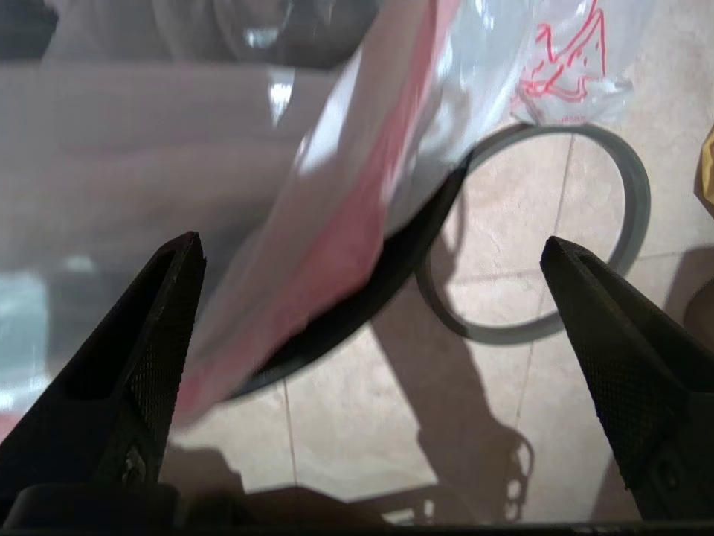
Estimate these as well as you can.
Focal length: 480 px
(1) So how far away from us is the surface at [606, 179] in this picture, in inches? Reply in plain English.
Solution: The distance between the lens and the surface at [606, 179] is 20 inches.
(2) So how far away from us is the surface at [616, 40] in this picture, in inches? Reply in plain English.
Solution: The distance between the lens and the surface at [616, 40] is 14 inches.
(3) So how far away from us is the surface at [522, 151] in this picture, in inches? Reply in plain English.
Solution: The distance between the lens and the surface at [522, 151] is 18 inches.
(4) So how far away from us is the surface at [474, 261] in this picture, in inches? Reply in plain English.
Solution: The distance between the lens and the surface at [474, 261] is 20 inches.
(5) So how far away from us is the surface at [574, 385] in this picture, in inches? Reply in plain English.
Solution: The distance between the lens and the surface at [574, 385] is 25 inches.
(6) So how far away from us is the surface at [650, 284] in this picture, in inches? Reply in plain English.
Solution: The distance between the lens and the surface at [650, 284] is 23 inches.
